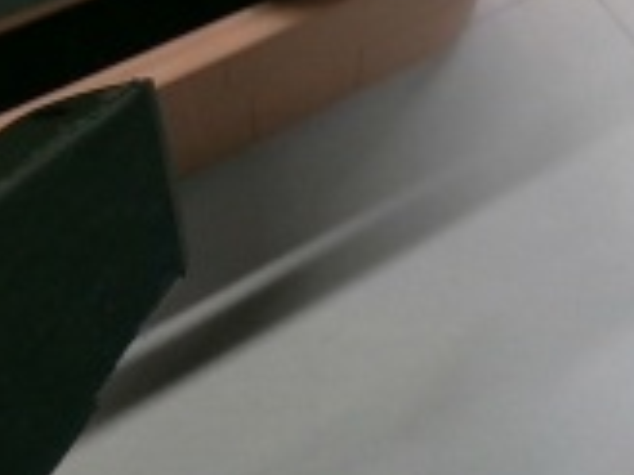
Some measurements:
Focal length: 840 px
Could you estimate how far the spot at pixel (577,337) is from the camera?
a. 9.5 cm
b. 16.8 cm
b. 16.8 cm
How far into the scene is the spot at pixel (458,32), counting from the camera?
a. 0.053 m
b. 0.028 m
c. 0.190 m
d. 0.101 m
c. 0.190 m
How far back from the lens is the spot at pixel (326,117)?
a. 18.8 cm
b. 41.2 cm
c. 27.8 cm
a. 18.8 cm
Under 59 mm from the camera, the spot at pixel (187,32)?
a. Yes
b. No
b. No
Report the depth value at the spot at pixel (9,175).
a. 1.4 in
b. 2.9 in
b. 2.9 in
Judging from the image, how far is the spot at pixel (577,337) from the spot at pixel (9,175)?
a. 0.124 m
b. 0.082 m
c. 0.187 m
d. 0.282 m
a. 0.124 m
